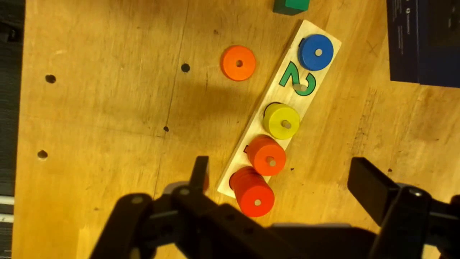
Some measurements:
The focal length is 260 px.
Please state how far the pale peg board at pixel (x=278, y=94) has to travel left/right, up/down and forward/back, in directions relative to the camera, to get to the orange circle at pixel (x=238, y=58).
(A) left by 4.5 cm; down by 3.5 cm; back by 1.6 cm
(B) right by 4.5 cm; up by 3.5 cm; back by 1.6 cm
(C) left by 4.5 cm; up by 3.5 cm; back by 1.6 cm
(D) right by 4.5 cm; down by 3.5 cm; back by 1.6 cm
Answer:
C
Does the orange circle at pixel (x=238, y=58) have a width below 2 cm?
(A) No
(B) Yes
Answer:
A
